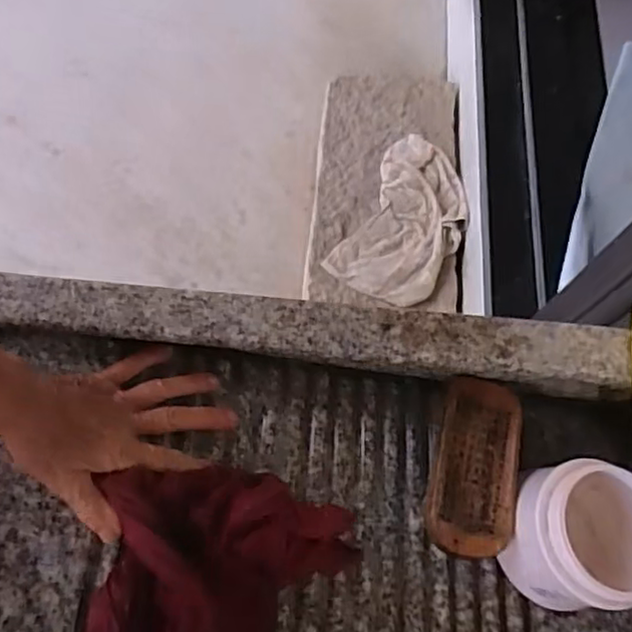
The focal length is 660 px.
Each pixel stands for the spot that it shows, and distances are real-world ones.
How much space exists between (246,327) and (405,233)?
0.821 m

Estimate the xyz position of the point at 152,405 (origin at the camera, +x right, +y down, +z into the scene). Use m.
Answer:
(-0.117, 0.064, 0.469)

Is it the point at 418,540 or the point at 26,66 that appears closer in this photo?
the point at 418,540

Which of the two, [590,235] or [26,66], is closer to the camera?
[590,235]

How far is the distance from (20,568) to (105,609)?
0.211 feet

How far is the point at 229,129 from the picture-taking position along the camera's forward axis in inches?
56.59

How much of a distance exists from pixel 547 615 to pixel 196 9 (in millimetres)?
1507

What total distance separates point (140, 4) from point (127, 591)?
147.9 centimetres

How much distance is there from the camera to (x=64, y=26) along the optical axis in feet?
4.992

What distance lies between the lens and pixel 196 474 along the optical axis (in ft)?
1.479

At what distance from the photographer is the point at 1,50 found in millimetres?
1511

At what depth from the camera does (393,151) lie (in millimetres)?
1317

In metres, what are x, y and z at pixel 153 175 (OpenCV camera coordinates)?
(-0.349, -0.304, 1.400)

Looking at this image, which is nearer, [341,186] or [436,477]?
[436,477]

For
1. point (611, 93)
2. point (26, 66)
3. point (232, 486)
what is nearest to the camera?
point (232, 486)

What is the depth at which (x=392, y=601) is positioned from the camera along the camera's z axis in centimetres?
48.3

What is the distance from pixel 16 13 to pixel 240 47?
54.7cm

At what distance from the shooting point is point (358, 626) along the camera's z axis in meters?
0.472

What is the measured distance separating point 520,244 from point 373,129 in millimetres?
392

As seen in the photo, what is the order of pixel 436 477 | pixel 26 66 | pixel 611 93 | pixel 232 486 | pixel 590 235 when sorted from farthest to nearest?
1. pixel 26 66
2. pixel 611 93
3. pixel 590 235
4. pixel 436 477
5. pixel 232 486

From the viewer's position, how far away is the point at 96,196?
1.388 metres

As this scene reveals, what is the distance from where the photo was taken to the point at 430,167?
4.233 feet

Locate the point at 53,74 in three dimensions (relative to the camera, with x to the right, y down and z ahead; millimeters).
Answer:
(-613, -565, 1499)
